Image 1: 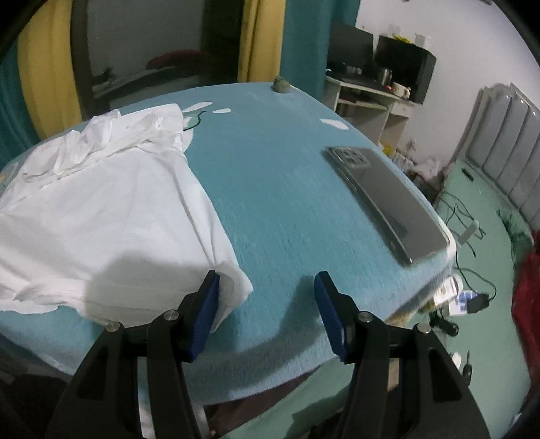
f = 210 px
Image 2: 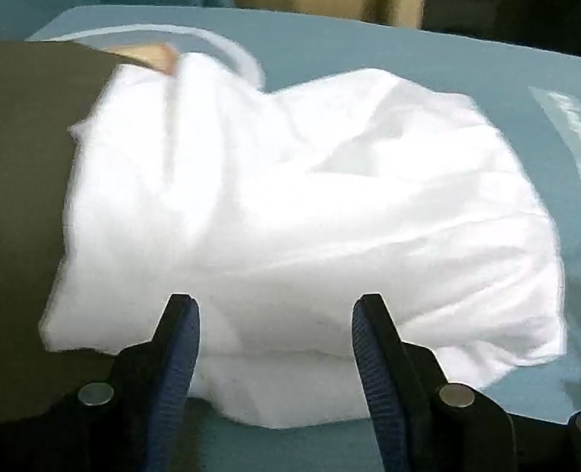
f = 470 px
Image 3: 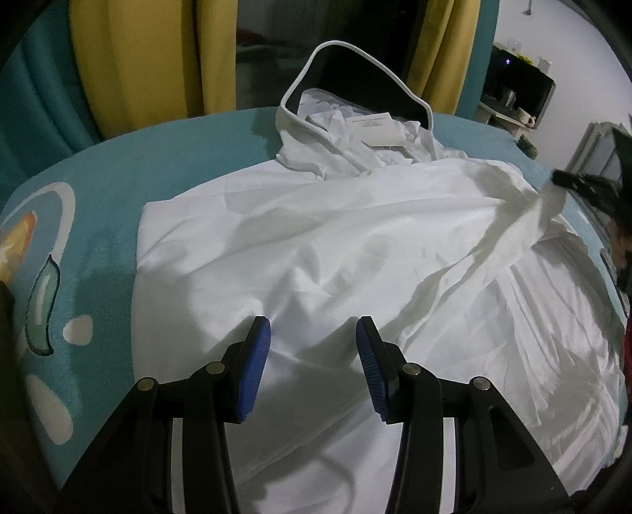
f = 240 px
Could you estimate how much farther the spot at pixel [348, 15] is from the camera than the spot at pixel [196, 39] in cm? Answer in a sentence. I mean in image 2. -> How much farther the spot at pixel [348, 15] is than the spot at pixel [196, 39] from the camera: 11.6 centimetres.
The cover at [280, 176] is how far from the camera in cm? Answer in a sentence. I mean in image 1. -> Along the camera's viewing axis, the cover at [280, 176] is 20.1 centimetres out.
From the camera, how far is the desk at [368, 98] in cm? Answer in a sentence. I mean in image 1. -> The desk at [368, 98] appears at a camera distance of 99.9 centimetres.
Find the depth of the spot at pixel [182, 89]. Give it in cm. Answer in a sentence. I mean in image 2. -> From where the picture was taken, the spot at pixel [182, 89] is about 21.9 centimetres away.
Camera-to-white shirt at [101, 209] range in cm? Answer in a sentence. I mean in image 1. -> The white shirt at [101, 209] lies at roughly 15.7 centimetres from the camera.
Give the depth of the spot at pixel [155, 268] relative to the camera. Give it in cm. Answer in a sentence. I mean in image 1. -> In camera coordinates, the spot at pixel [155, 268] has a depth of 12.7 centimetres.
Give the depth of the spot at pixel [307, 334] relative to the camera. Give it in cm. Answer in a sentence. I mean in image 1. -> As far as I can tell, the spot at pixel [307, 334] is 11.1 centimetres from the camera.
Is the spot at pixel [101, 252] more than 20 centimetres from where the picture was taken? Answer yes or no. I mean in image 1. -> no
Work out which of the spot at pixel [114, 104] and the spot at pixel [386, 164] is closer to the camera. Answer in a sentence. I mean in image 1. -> Of the spot at pixel [114, 104] and the spot at pixel [386, 164], the one in front from the camera's view is the spot at pixel [386, 164].
